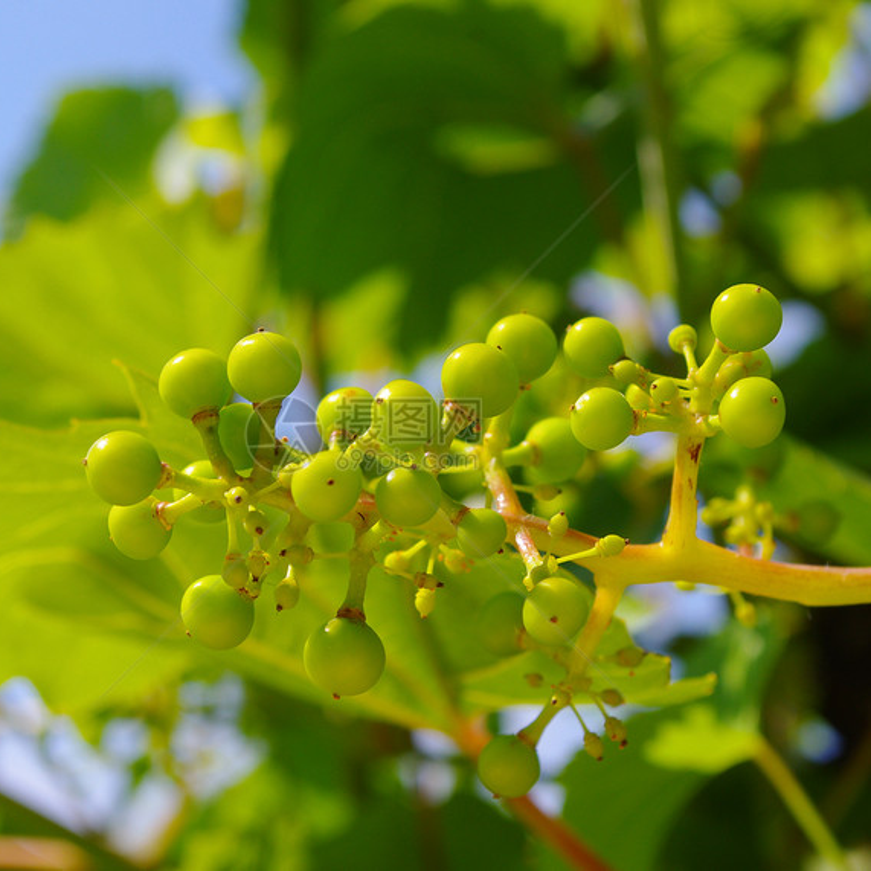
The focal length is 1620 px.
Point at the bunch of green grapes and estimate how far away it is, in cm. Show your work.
Pixel: (414, 481)
Edges: (121, 548), (780, 401)
Apparent size = √((780 - 121)² + (548 - 401)²) = 675 px
Actual size ≈ 6.6 cm
Depth = focal length × actual size / apparent size = 1620 × 6.6 / 675 = 15.8 cm
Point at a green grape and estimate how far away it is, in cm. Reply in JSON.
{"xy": [345, 656], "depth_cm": 15.5}
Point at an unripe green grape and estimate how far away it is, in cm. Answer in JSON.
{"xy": [481, 379], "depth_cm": 15.8}
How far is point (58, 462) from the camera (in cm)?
21.0
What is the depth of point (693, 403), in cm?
16.3
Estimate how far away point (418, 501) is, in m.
0.152
